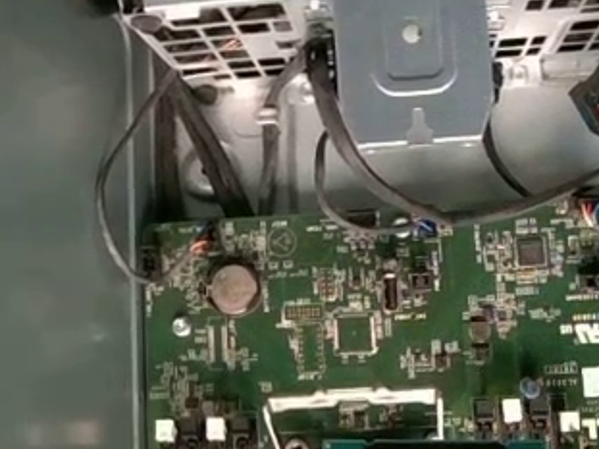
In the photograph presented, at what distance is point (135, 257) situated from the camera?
322 millimetres

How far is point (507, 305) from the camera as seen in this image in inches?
12.07

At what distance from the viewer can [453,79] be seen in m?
0.237

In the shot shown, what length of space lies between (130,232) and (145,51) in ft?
0.278

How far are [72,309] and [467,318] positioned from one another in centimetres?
15.2

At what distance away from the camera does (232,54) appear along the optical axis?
1.001 feet

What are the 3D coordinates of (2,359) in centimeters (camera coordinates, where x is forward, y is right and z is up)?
(21.5, -8.2, -3.7)

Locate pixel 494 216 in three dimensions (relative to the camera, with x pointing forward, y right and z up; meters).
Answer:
(0.303, 0.078, 0.003)

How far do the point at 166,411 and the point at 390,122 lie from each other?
160 mm

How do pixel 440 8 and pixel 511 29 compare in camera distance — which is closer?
pixel 440 8

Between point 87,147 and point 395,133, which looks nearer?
point 395,133

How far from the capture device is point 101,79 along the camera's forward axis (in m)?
0.301

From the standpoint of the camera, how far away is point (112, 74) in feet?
1.027

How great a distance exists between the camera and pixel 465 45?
237mm

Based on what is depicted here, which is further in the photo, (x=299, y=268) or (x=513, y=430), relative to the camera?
(x=299, y=268)

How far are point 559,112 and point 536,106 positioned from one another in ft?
0.033

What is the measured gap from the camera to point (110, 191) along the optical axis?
302mm

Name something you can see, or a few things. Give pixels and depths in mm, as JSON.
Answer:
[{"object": "board", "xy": [490, 307], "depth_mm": 307}]
